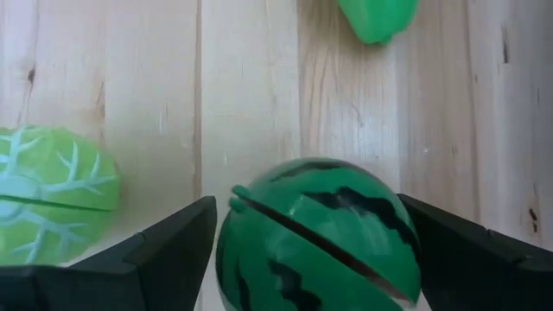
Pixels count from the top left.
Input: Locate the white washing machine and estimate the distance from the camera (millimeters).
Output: not found
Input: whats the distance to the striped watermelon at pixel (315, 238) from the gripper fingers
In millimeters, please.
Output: roughly 45 mm
